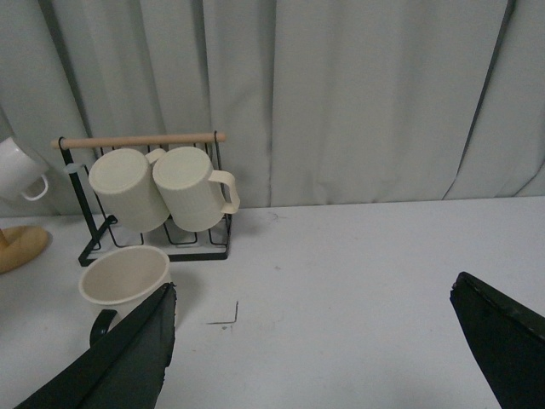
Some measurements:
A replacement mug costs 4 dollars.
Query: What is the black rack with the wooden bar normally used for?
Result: Holding or drying dishes
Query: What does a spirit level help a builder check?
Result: Whether a surface is level
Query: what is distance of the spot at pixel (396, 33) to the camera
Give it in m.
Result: 0.459 metres
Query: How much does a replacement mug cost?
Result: A replacement mug costs 4 dollars.
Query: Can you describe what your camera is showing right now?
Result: Several pale mugs sit on a white table in front of a light grey curtain, two of them on a black rack with a wooden bar, and the dark gripper fingers reach in from the bottom and right.
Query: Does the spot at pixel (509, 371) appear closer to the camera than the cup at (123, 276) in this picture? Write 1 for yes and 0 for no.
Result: 1
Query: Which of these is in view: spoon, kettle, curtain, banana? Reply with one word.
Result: Curtain
